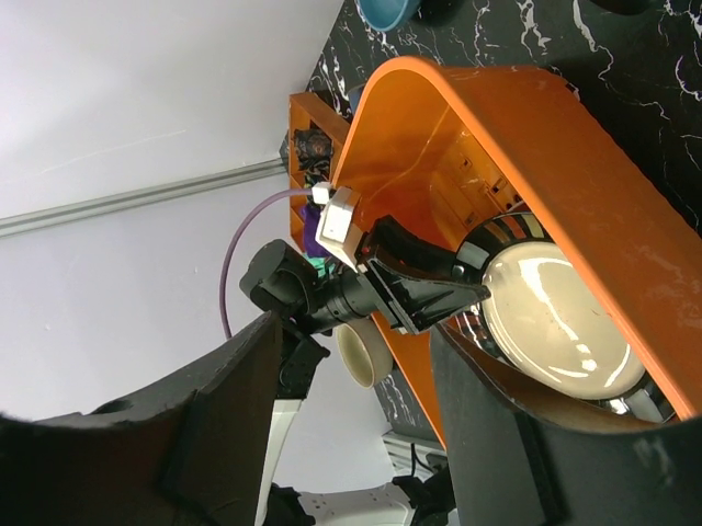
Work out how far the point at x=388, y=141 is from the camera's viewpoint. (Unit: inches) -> 18
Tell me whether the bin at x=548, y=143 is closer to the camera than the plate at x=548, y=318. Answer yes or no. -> Yes.
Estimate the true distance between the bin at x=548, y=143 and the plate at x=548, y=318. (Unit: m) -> 0.18
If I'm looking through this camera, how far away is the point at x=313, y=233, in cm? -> 79
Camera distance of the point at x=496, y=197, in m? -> 0.48
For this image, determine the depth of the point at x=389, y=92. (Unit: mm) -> 377
